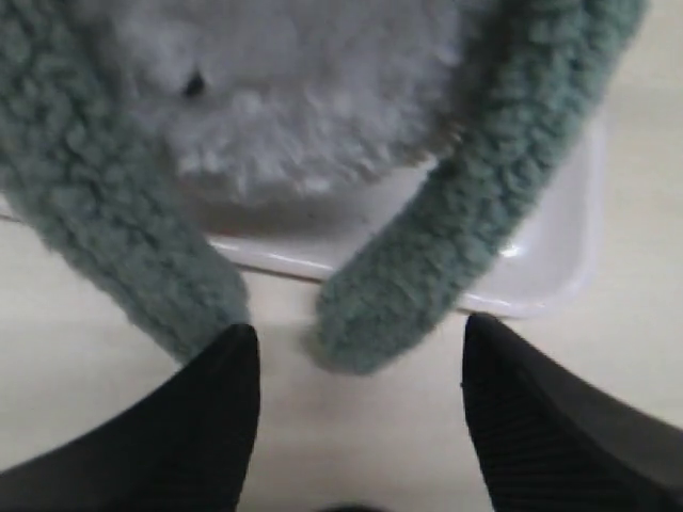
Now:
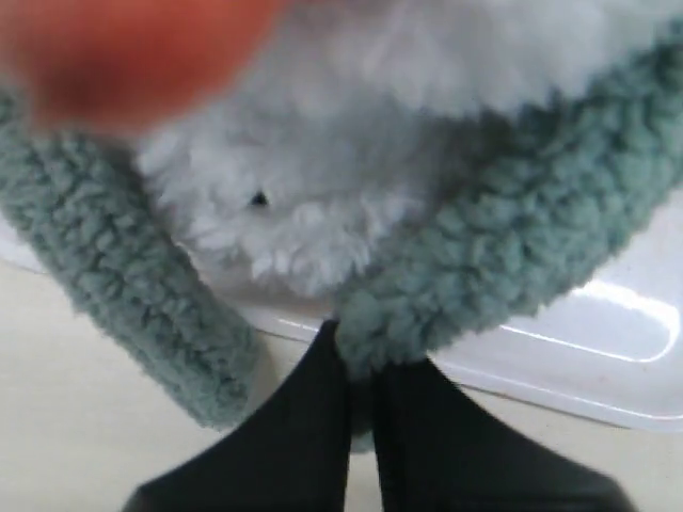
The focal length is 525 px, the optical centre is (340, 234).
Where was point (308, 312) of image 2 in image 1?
[214, 230]
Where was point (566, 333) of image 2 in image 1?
hidden
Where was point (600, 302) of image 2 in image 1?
hidden
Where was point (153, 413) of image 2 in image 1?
[44, 346]
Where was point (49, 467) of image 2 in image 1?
out of view
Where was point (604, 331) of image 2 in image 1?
hidden
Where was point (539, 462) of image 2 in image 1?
on the gripper
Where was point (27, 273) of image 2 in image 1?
out of view
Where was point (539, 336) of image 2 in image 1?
hidden
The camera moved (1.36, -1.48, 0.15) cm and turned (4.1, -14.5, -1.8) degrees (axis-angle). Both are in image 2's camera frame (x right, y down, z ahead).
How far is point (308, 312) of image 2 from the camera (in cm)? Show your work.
Same point in image 1: (214, 230)
Lens distortion: small
Without the rotation = (214, 230) rotated by (-4.1, 14.5, 1.8) degrees = (349, 266)
Parallax in y = 266 - 312 = -46 px
Pixels from centre = 266 - 234 = 32 px
Depth = (focal length * move down - pixels from centre * move ahead) / parallax = (525 * (-1.48) - 32 * 0.15) / (-46) = (-777 - 4.8) / (-46) = -781.8 / (-46) = 17.0 cm
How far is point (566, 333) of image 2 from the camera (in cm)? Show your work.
Same point in image 1: hidden, so can't triangulate
Estimated depth ~ 17.3 cm
